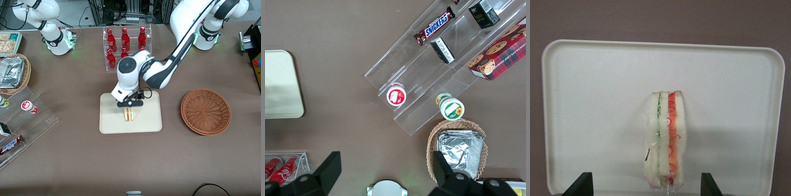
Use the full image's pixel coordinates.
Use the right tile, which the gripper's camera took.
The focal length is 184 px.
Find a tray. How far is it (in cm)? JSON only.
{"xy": [585, 95], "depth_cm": 29.5}
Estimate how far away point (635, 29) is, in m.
0.284
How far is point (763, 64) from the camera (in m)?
0.289
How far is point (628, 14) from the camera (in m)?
0.282
